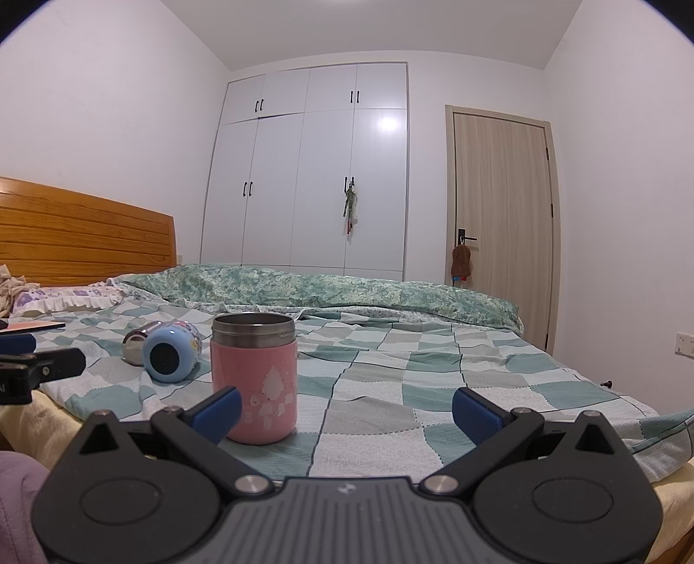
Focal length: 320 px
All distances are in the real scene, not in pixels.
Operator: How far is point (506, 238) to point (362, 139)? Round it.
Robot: My estimate is 1.4 meters.
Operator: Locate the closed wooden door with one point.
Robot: (503, 204)
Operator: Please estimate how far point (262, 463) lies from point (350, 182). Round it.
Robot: roughly 2.4 meters
